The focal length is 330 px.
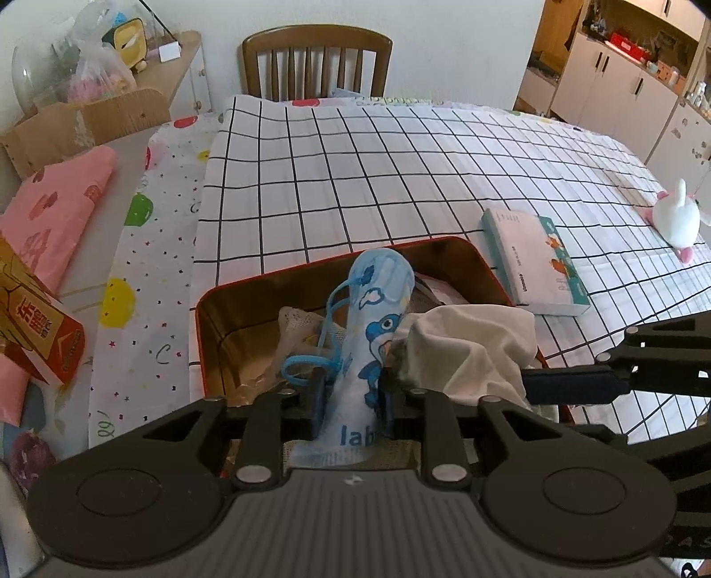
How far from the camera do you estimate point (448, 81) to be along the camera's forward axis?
106.3 cm

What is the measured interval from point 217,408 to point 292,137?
373 mm

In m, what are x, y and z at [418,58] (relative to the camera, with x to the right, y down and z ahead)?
(0.241, -0.865, 0.964)

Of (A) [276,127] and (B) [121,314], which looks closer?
(B) [121,314]

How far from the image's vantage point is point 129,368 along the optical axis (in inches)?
8.10

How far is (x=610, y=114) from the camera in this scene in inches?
60.50

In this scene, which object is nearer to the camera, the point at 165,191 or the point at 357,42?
the point at 165,191

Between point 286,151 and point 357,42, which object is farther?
point 357,42

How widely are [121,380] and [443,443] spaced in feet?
0.769

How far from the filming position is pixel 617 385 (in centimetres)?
12.0

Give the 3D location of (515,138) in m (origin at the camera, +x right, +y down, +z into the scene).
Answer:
(0.259, -0.252, 0.441)

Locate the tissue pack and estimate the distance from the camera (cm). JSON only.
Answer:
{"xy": [539, 262], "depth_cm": 26.3}

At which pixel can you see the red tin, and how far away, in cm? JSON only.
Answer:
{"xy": [484, 266], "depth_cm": 20.5}

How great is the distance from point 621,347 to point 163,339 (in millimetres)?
296

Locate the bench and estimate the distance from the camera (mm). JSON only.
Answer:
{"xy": [400, 169], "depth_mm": 356}

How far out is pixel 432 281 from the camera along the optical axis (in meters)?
0.227

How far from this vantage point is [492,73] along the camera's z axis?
1.053 metres

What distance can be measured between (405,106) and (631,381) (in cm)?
48.3

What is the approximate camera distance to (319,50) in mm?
829

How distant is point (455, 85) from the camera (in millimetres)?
1084
